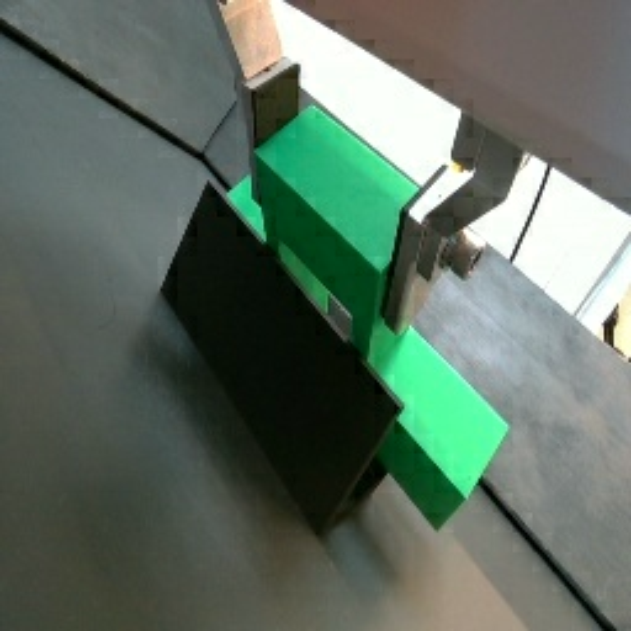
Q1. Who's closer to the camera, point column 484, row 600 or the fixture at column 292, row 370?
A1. the fixture at column 292, row 370

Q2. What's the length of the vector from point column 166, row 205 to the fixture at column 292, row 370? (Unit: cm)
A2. Roughly 18.9 cm.

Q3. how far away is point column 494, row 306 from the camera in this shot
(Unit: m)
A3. About 0.412 m.

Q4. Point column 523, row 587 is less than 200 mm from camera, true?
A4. Nope.

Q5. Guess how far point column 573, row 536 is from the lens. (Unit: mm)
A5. 306 mm, roughly.

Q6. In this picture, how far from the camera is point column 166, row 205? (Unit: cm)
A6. Around 29.2 cm.

